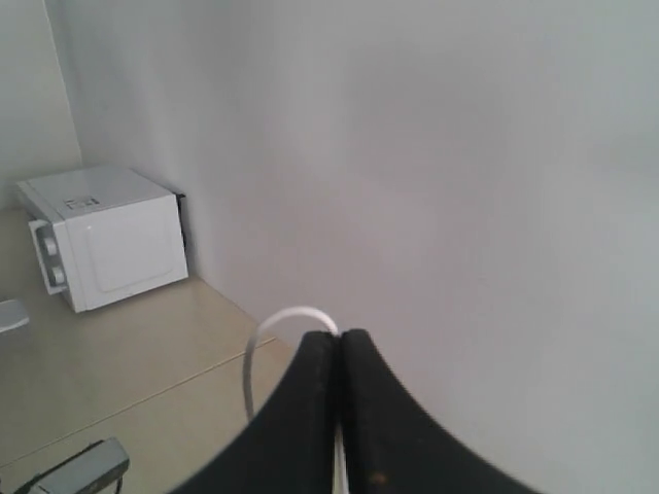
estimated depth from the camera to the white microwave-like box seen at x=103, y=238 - 1.239 metres.
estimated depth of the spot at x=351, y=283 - 0.838 metres.
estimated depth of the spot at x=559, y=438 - 0.596 metres.
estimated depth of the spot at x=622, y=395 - 0.511 metres.
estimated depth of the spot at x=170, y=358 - 1.104 metres.
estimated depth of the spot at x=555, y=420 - 0.593 metres.
